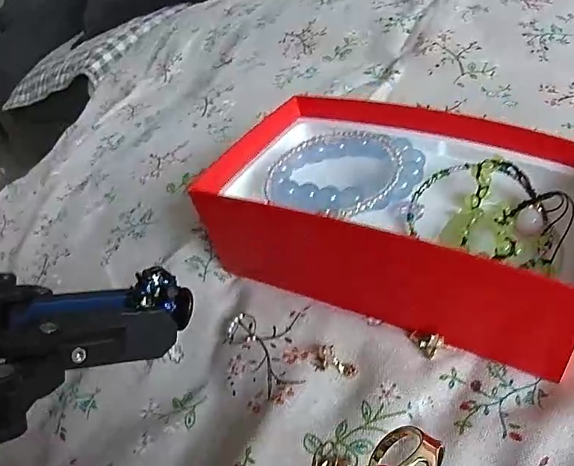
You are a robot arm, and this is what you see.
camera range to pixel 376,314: 19.8 centimetres
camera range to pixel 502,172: 19.0 centimetres
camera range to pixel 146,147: 39.5 centimetres
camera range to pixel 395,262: 16.7 centimetres
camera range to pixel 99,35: 89.9 centimetres
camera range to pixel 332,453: 16.2 centimetres
